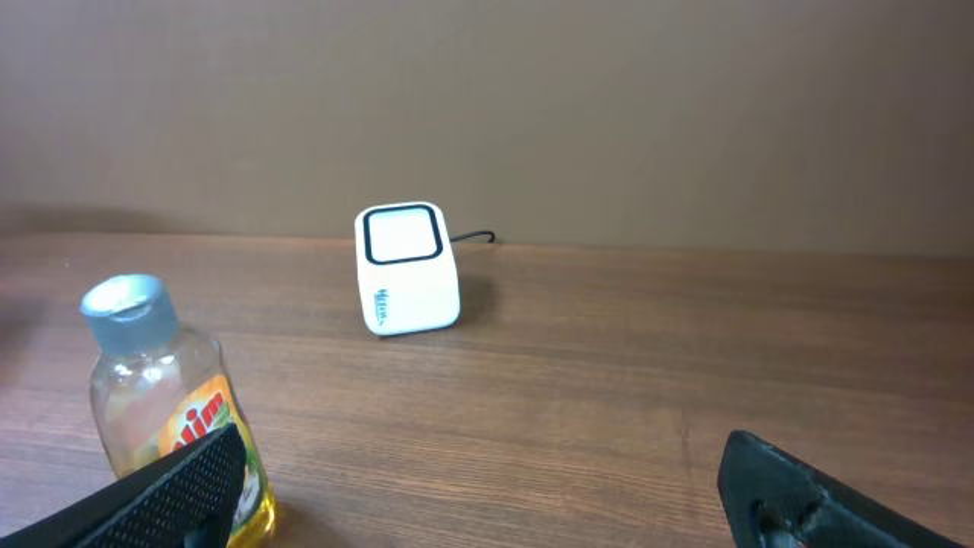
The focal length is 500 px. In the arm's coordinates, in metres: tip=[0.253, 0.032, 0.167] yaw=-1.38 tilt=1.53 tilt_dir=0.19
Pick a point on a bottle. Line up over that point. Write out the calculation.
Bottle: at (163, 398)
Going straight down, the gripper lands: below the picture
Offset right in the picture ≈ -0.141 m
Offset up in the picture ≈ 0.096 m
Picture right, in the arm's axes = (cos(yaw), sin(yaw)) = (cos(-1.38), sin(-1.38)) = (0.190, -0.982)
Picture up, in the arm's axes = (-sin(yaw), cos(yaw)) = (0.982, 0.190)
Move = offset right × picture right + offset up × picture up = -0.141 × (0.190, -0.982) + 0.096 × (0.982, 0.190) = (0.067, 0.157) m
Target = tip + move = (0.253, 0.032) + (0.067, 0.157) = (0.320, 0.189) m
Distance to move = √(0.067² + 0.157²) = 0.171 m
Lined up already (within 0.02 m)? 0.171 ≥ 0.02, so no
